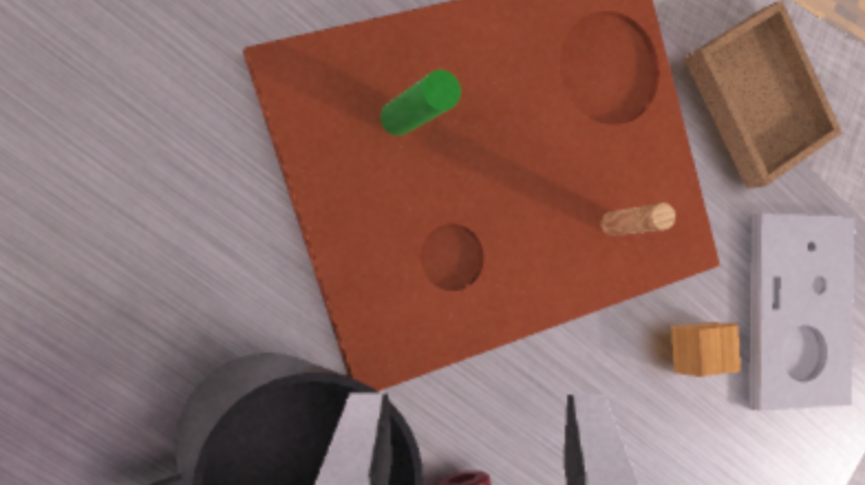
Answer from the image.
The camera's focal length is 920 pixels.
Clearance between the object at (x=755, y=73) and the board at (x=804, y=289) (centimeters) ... 1.3
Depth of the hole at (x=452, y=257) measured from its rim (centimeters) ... 0.5
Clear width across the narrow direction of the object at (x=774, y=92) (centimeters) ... 4.8
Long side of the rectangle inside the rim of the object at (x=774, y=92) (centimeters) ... 6.7
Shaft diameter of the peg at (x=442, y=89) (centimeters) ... 1.5
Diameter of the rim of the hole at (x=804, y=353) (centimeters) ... 3.0
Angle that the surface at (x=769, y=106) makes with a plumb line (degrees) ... 90
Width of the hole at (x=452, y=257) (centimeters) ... 3.0
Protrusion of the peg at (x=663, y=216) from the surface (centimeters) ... 4.5
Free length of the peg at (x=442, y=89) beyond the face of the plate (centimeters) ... 6.1
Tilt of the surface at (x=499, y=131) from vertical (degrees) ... 90
